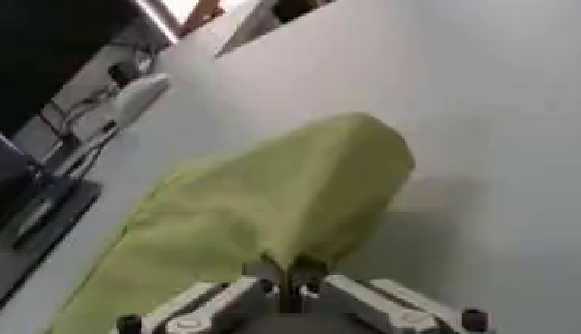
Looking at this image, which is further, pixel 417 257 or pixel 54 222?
pixel 54 222

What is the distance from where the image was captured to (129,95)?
2.657ft

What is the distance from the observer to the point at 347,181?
0.23 meters

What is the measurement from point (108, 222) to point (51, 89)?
0.58 m

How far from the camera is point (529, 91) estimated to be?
255 mm

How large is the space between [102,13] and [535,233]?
102.2 centimetres

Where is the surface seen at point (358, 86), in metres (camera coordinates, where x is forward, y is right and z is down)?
(0.380, 0.049, -0.058)

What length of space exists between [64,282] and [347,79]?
1.047 feet

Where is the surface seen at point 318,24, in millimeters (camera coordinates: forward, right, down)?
(543, 29, -148)

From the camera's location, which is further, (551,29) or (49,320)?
(49,320)

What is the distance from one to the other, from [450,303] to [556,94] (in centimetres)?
11.3

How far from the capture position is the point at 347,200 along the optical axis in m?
0.23

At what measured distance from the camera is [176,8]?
250.3 centimetres

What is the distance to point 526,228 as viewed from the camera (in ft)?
0.66

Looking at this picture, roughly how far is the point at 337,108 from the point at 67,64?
80.3 cm

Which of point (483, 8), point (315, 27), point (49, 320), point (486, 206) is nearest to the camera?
point (486, 206)

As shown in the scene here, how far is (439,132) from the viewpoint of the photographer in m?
0.28

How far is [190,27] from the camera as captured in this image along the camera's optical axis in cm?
176.7

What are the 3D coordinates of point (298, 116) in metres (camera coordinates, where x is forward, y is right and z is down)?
(0.408, 0.006, -0.039)

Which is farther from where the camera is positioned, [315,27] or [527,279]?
[315,27]

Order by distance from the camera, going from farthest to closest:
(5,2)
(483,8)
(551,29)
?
(5,2) > (483,8) > (551,29)

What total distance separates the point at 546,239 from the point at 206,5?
5.816 feet

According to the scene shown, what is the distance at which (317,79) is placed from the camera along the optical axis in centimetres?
43.8
